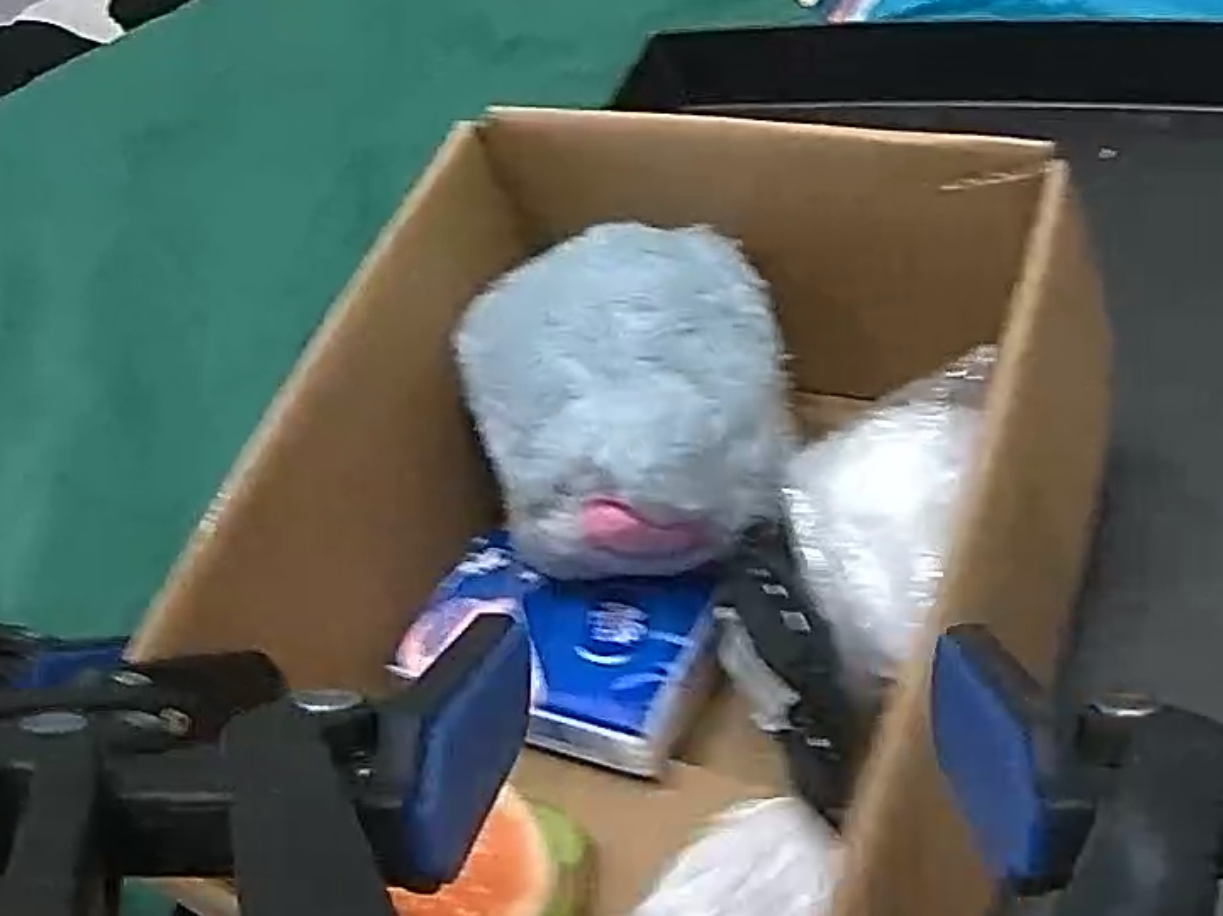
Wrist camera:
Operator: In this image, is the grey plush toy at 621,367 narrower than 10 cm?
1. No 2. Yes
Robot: 2
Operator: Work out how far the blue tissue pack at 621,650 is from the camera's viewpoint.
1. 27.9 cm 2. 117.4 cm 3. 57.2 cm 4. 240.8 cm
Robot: 1
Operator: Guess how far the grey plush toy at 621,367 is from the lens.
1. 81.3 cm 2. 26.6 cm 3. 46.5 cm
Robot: 2
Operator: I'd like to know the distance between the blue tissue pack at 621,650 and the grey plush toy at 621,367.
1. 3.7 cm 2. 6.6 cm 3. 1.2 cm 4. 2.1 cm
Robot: 2
